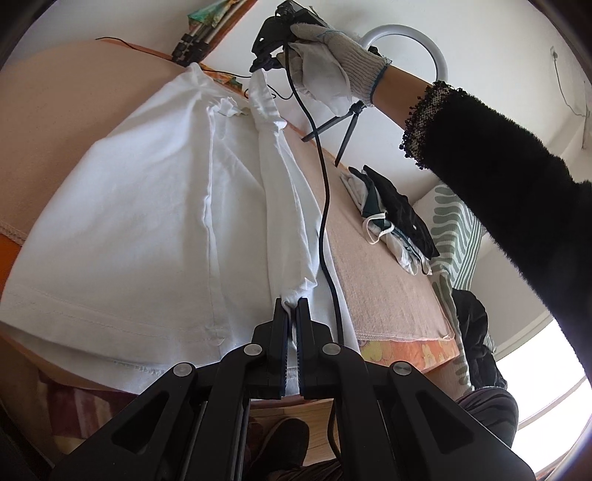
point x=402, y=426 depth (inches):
1.8
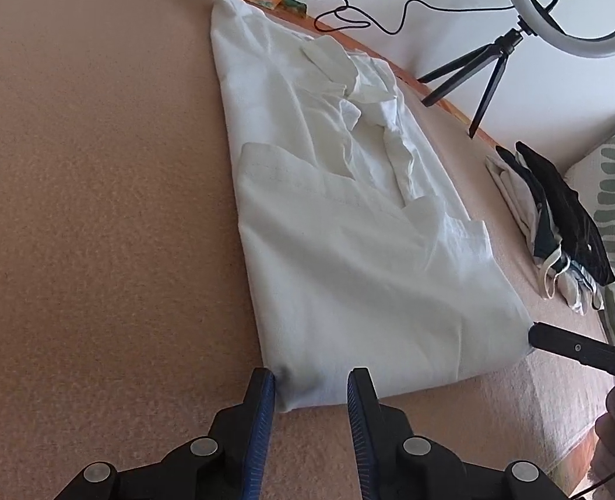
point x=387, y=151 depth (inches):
11.1
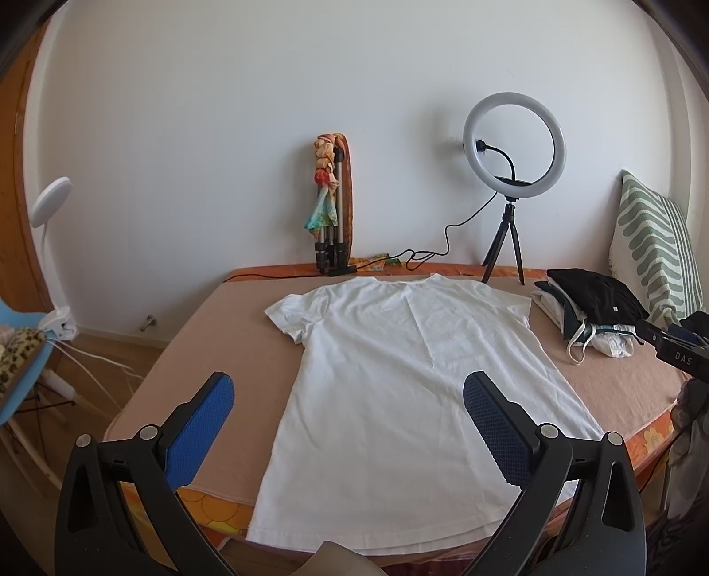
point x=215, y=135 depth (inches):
21.9
